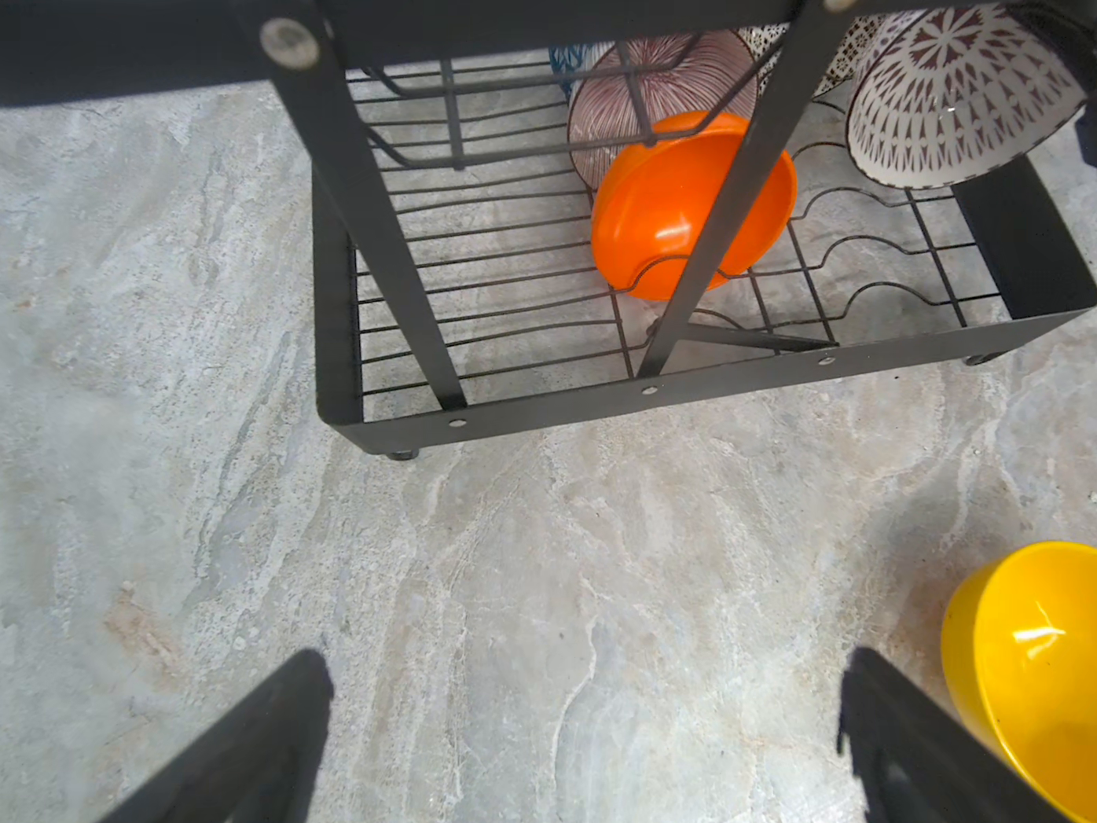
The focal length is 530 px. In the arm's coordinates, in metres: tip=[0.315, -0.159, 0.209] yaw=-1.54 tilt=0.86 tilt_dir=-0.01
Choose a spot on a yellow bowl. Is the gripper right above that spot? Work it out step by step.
Yellow bowl: pixel (1078, 682)
Where the gripper would land: (560, 632)
Gap right in the picture ~ 0.266 m
Gap up in the picture ~ -0.023 m
Picture right, in the arm's axes = (cos(yaw), sin(yaw)) = (cos(-1.54), sin(-1.54)) = (0.031, -1.000)
Picture up, in the arm's axes = (-sin(yaw), cos(yaw)) = (1.000, 0.031)
Move = gap right * picture right + gap up * picture up = 0.266 * (0.031, -1.000) + (-0.023) * (1.000, 0.031) = (-0.015, -0.267) m
New position = tip + move = (0.315, -0.159) + (-0.015, -0.267) = (0.300, -0.426) m
Length of the move = sqrt((-0.015)**2 + (-0.267)**2) = 0.267 m
Lined up (within 0.02 m)? 0.267 >= 0.02, so no
